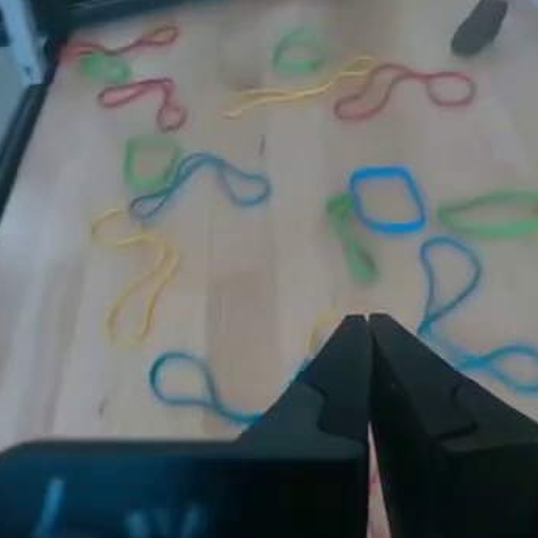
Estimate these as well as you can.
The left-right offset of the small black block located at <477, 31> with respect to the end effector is 0.131 m right.
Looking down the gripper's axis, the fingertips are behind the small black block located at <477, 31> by 0.383 m.
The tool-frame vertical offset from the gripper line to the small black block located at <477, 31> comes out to 0.089 m up.
